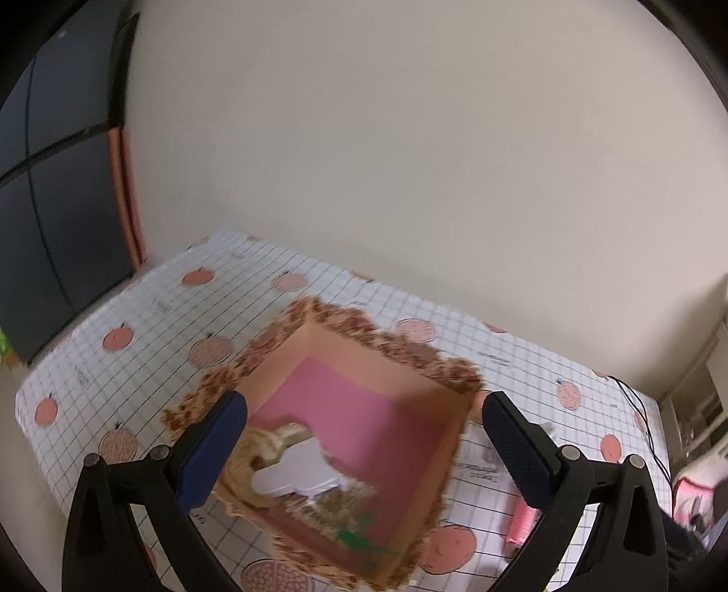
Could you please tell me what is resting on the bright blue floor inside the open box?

The floor inside the box is actually pink rather than blue, and a pale whitish object, a beige ruffled item and something green are among the things resting on it.

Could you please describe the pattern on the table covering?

It has a dark grid on a white background, with round, reddish fruit-like shapes scattered over it.

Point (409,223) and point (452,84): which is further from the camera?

Point (409,223) is the more distant one.

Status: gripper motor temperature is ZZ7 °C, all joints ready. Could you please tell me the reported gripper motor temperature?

ZZ7 °C

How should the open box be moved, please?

Please keep it level and support it gently, as it has no lid on and the loose items inside could spill out.

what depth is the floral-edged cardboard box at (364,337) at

About 33.5 cm.

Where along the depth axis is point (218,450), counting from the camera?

The camera is 7.7 cm from point (218,450).

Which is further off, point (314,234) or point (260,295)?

Point (314,234) is more distant.

